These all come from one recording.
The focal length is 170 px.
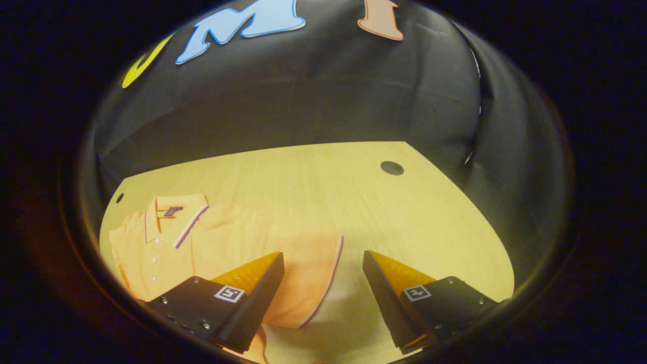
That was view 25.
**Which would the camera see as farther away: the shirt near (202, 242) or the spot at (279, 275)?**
the shirt near (202, 242)

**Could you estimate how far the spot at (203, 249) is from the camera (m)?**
0.153 m

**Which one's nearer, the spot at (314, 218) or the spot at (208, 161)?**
the spot at (314, 218)

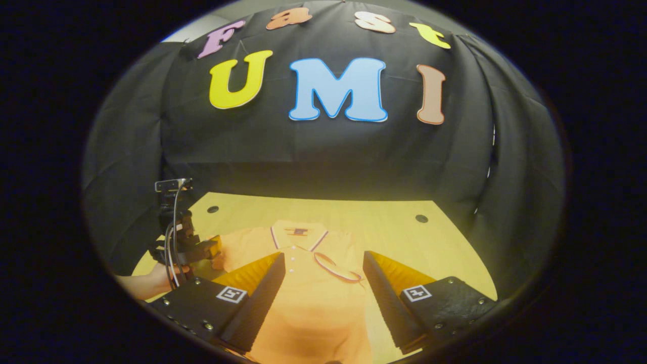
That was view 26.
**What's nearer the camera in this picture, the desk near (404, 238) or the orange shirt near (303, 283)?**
the orange shirt

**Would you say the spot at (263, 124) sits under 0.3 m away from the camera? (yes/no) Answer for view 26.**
no

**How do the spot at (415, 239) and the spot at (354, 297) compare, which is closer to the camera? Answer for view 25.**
the spot at (354, 297)

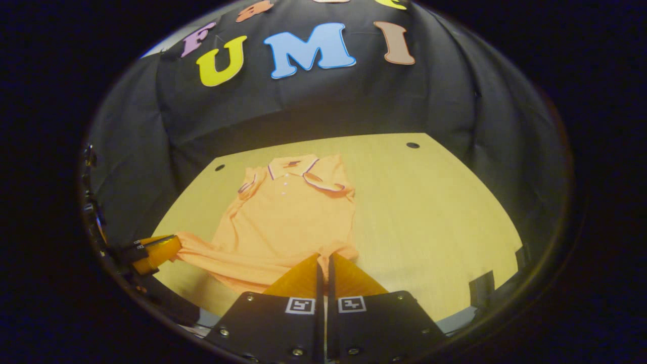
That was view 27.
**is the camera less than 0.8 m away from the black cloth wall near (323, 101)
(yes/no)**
yes

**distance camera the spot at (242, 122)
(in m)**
0.628 m

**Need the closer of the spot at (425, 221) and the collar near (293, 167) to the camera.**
the spot at (425, 221)

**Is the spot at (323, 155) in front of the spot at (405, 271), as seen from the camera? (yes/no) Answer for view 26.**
no

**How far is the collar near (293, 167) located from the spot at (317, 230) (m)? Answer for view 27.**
0.271 m

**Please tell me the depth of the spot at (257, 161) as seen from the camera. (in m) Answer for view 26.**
0.599 m

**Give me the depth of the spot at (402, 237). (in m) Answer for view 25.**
0.181 m

